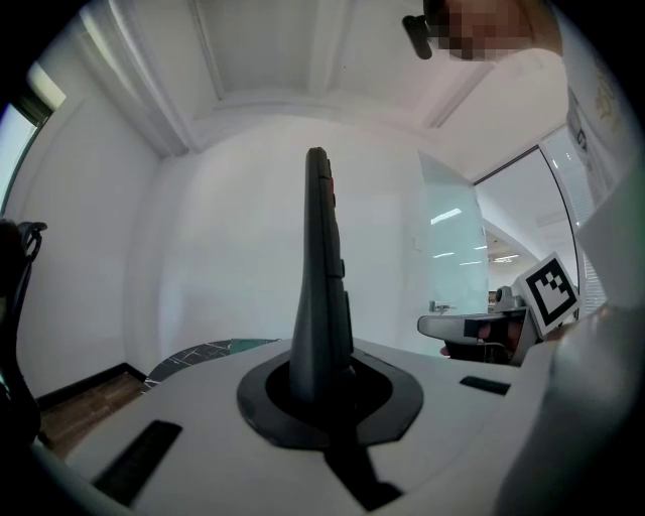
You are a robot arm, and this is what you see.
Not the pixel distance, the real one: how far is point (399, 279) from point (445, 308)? 399 millimetres
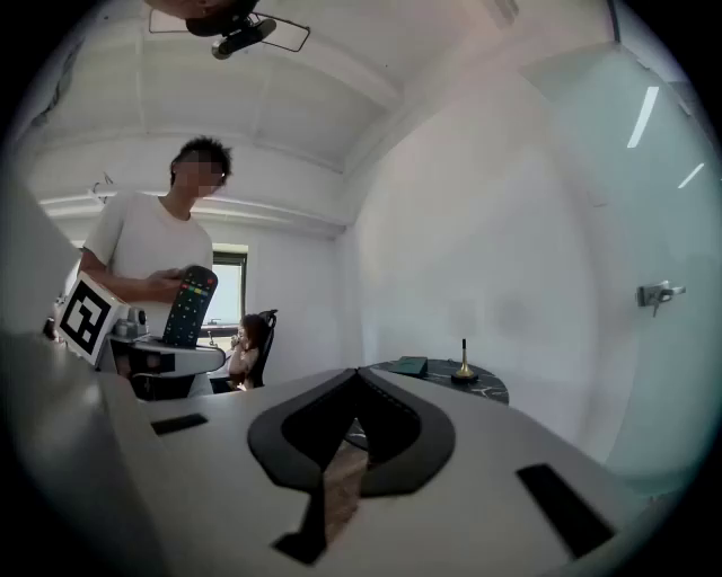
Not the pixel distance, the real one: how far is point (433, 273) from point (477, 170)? 681 millimetres
